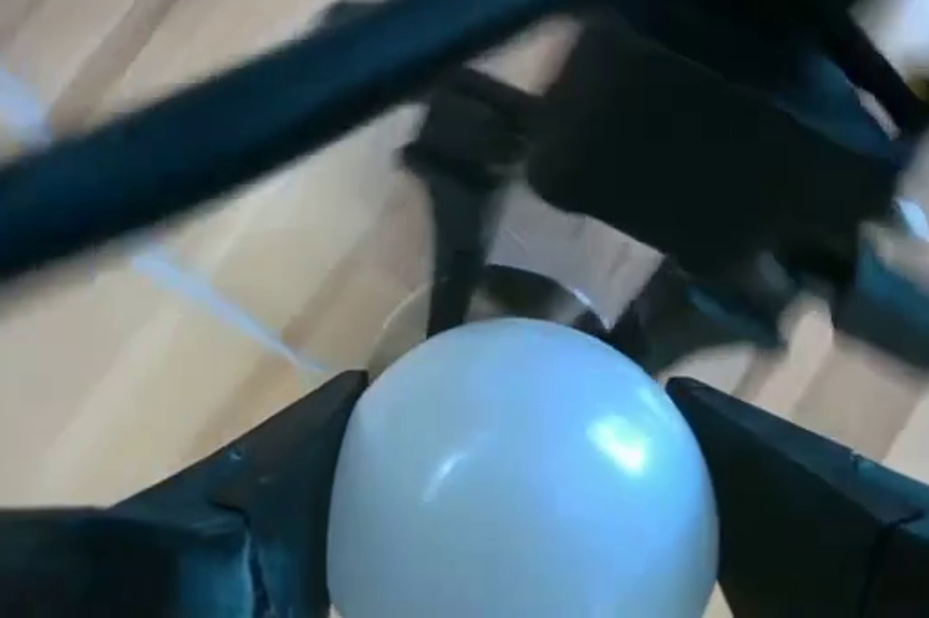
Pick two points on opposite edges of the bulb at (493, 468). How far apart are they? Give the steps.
Actual size ≈ 5.2 cm
Endpoints: (338, 468), (705, 468)
Size in the image = 705 - 338 = 367 px
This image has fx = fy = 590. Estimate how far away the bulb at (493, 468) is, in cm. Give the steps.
Depth = focal length · actual size / size in the image = 590 · 5.2 / 367 = 8.4 cm
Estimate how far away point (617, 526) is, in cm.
7.6
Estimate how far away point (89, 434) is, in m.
0.215
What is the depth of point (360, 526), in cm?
8.0
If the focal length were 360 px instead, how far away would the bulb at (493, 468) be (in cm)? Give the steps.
Depth = focal length · actual size / size in the image = 360 · 5.2 / 367 = 5.1 cm
